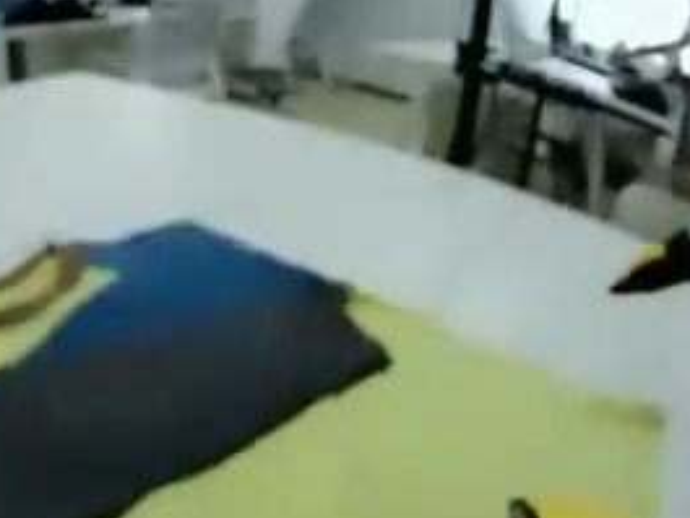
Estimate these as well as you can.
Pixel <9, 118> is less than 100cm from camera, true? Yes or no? yes
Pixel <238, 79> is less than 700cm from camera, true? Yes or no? yes
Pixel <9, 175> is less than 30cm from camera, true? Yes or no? no
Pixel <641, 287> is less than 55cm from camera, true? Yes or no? yes
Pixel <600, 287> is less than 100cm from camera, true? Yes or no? yes
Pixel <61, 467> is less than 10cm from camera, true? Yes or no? no
